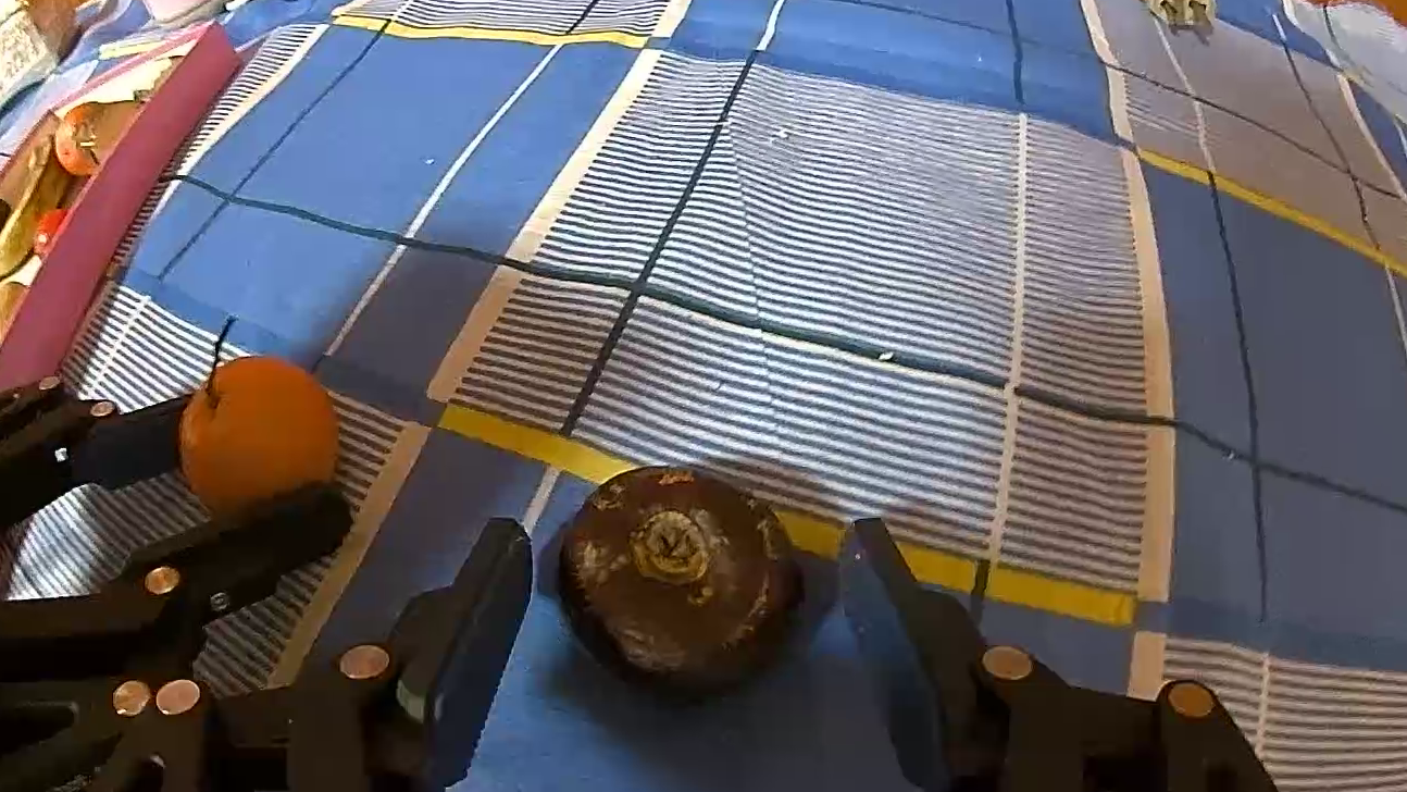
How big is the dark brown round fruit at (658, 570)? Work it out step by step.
True size ≈ 4.3 cm
Edges: (567, 524), (786, 634)
Size in the image = sqrt((786 - 567)^2 + (634 - 524)^2) = 245 px
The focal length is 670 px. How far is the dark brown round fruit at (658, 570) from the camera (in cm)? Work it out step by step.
Depth = focal length * true size / size in the image = 670 * 4.3 / 245 = 11.8 cm
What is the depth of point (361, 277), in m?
0.178
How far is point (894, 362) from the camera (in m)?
0.149
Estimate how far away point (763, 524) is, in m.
0.113
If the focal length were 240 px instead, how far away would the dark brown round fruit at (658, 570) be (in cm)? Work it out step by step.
Depth = focal length * true size / size in the image = 240 * 4.3 / 245 = 4.2 cm
